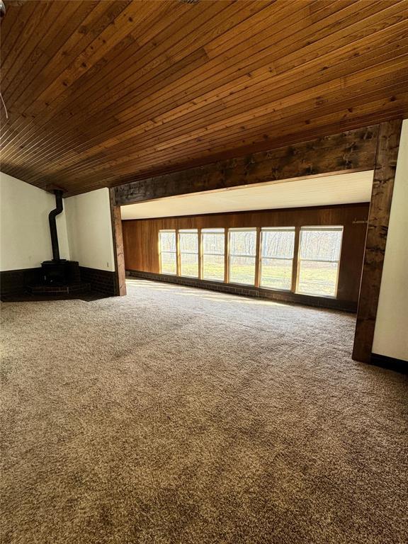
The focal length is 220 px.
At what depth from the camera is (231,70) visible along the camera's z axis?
1.79 metres

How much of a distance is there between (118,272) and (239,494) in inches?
196

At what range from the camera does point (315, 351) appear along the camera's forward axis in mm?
2850

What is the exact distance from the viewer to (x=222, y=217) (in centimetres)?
593

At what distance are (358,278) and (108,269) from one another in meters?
5.58

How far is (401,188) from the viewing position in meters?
2.19

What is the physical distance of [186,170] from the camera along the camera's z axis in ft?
12.3

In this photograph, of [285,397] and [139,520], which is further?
[285,397]

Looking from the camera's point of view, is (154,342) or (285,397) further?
(154,342)

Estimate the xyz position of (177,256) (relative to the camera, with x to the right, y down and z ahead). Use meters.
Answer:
(-0.84, -0.48, 7.09)

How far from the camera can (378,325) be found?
2461mm

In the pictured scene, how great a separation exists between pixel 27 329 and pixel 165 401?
295cm

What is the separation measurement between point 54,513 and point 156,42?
3019 millimetres

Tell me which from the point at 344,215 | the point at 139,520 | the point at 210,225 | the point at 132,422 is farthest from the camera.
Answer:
the point at 210,225

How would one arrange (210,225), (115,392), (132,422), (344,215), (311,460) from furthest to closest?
1. (210,225)
2. (344,215)
3. (115,392)
4. (132,422)
5. (311,460)

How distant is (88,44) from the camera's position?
1760 millimetres

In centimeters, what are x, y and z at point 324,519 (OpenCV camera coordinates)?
(61, 126, 114)

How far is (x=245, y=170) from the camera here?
310 centimetres

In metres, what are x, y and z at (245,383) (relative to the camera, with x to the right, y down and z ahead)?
(0.41, 1.11, 2.22)

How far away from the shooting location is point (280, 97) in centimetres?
203

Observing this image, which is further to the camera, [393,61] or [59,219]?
[59,219]

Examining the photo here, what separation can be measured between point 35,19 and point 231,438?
11.0 ft

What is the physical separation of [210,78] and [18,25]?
1509 mm
